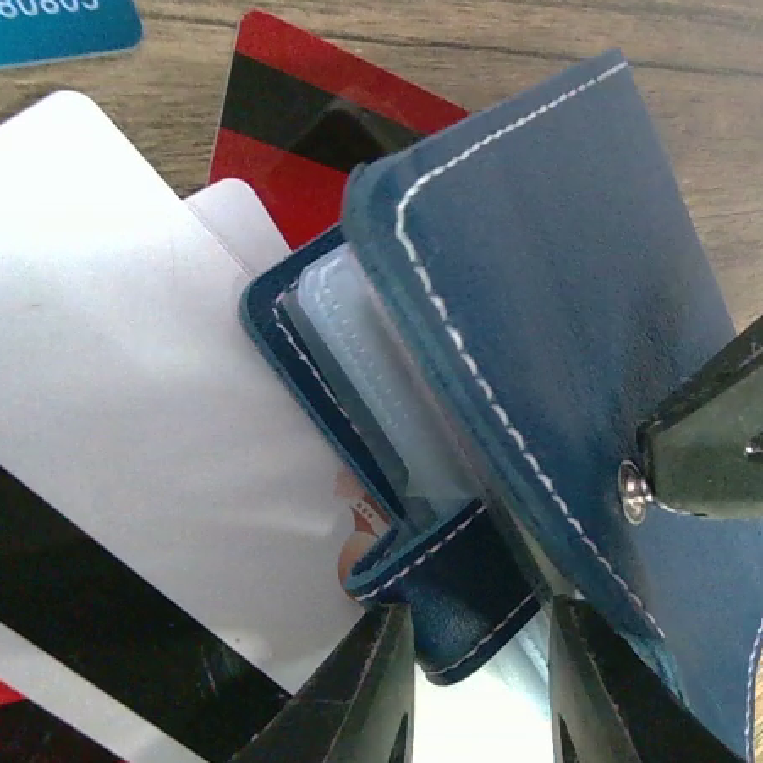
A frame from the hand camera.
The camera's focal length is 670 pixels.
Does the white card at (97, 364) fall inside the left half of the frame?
Yes

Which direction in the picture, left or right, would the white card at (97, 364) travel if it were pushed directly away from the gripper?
Left

